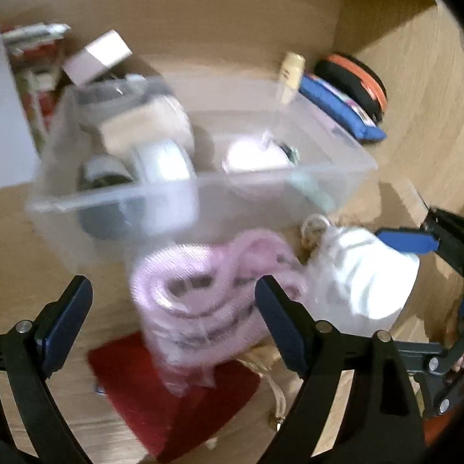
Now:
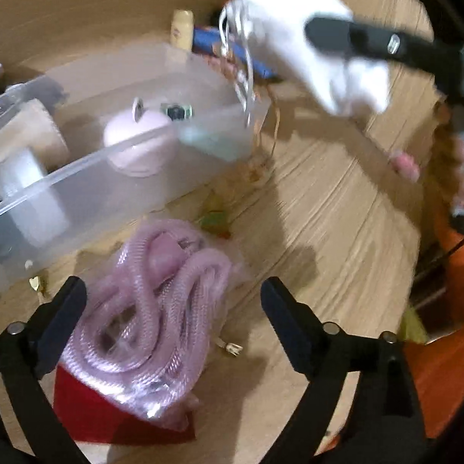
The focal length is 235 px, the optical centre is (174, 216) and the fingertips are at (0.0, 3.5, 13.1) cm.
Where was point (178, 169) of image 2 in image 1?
[280, 204]
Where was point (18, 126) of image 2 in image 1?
[150, 116]
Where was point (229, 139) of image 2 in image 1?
[328, 192]
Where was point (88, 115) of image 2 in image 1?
[200, 127]
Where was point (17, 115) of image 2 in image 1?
[150, 106]
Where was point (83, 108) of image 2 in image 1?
[198, 119]
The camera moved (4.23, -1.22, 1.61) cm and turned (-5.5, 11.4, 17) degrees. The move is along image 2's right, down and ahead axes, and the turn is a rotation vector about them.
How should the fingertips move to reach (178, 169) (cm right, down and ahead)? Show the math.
Match in image 1: (280, 204)
Lens distortion: too large to triangulate
Estimated depth ≈ 15.6 cm
Right of the camera = (x − centre x) × depth / focal length = (178 − 174) × 15.6 / 235 = 0.3 cm
Down from the camera = (y − centre y) × depth / focal length = (169 − 216) × 15.6 / 235 = -3.1 cm
Offset = (right, down, depth) − fingertips = (0.3, -3.1, 15.6) − (0.0, 3.5, 13.1) = (0.3, -6.6, 2.5) cm
Between the fingers? no
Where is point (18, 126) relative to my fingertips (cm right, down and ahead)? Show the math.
Match in image 1: (150, 116)
Lens distortion: too large to triangulate
Estimated depth ≈ 14.1 cm
Right of the camera ≈ -12.0 cm
Down from the camera ≈ -6.9 cm
Offset = (right, down, depth) − fingertips = (-12.0, -6.9, 14.1) − (0.0, 3.5, 13.1) = (-12.0, -10.4, 1.0) cm
Between the fingers? no
